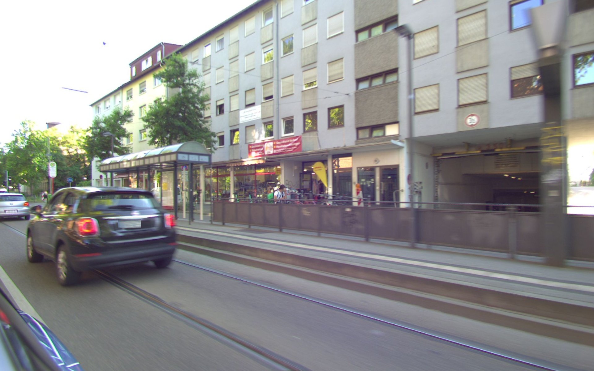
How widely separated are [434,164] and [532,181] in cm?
2059

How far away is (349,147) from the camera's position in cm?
1816

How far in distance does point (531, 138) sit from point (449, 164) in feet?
20.2

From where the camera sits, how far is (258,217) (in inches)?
387

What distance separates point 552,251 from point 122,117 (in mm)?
37802

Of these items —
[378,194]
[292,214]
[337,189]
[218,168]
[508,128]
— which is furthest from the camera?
[218,168]

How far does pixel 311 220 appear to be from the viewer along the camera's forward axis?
8330 mm

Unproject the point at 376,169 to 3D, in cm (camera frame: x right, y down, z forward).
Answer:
(463, -80, 1701)

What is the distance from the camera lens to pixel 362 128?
57.4 feet

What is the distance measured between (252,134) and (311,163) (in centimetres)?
517

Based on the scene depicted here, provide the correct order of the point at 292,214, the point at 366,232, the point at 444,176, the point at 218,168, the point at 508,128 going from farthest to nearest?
the point at 218,168 → the point at 444,176 → the point at 508,128 → the point at 292,214 → the point at 366,232

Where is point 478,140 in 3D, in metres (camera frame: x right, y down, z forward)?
(9.93, -2.30, 16.49)

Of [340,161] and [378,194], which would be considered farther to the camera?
[340,161]

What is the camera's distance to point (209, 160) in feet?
37.9

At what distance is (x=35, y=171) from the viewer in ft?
176

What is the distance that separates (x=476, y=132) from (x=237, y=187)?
1778cm

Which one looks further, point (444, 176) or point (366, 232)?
point (444, 176)

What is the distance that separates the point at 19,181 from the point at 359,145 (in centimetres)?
6224

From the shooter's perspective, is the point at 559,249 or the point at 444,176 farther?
the point at 444,176

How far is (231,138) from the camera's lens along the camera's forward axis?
25.9 m

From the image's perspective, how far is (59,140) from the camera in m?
70.7

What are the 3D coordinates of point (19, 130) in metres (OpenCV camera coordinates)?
(-47.20, -9.03, 53.41)

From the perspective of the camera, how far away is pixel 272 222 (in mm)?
9410
